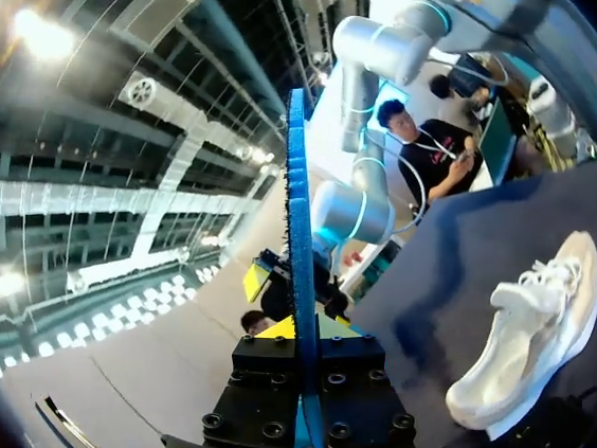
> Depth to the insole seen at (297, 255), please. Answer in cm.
8 centimeters
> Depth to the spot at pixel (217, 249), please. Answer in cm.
727 centimeters
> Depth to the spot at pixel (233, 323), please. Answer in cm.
237 centimeters
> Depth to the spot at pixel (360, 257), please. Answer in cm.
188 centimeters
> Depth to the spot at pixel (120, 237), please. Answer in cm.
429 centimeters
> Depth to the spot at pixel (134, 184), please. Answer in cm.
393 centimeters
